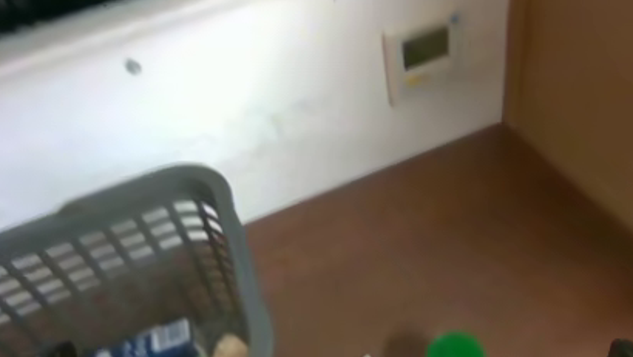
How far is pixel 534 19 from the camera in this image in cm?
76.0

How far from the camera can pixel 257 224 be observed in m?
0.859

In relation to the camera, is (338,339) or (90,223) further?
(338,339)

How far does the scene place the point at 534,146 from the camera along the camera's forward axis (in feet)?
2.850

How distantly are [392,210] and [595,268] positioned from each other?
1.022 feet

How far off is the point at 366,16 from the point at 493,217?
1.196 ft

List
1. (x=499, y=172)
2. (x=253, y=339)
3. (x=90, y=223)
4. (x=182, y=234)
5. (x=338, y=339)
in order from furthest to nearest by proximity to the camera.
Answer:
1. (x=499, y=172)
2. (x=338, y=339)
3. (x=182, y=234)
4. (x=90, y=223)
5. (x=253, y=339)

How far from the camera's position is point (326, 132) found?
0.808 metres

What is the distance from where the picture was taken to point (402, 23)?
2.394 feet

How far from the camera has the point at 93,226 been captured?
22.09 inches

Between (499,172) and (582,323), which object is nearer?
(582,323)

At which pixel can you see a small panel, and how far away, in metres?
(420, 48), 0.762 metres

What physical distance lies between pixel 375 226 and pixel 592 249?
12.72 inches

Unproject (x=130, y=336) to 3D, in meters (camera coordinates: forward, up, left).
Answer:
(0.684, -0.212, 0.249)

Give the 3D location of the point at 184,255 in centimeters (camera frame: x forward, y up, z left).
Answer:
(63.4, -9.6, 16.3)

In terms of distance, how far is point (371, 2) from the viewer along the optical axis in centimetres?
69.3

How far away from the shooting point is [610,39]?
2.068 feet

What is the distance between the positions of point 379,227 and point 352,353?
8.48 inches
